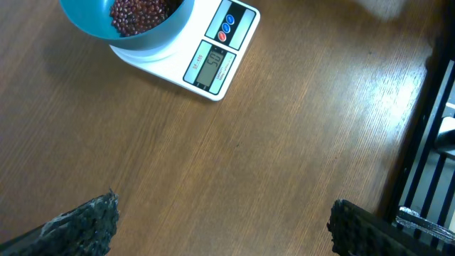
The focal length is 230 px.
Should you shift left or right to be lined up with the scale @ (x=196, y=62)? left
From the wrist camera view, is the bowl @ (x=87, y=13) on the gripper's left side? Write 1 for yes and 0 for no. 1
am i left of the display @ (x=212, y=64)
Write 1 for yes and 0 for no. 0
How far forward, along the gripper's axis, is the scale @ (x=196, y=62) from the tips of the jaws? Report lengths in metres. roughly 0.268 m
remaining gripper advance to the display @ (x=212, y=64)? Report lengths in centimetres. roughly 26.7 cm
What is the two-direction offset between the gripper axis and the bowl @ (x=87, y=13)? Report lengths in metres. 0.184 m to the left, 0.076 m up
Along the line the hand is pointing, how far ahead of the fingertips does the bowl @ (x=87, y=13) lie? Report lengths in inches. roughly 10.4 in
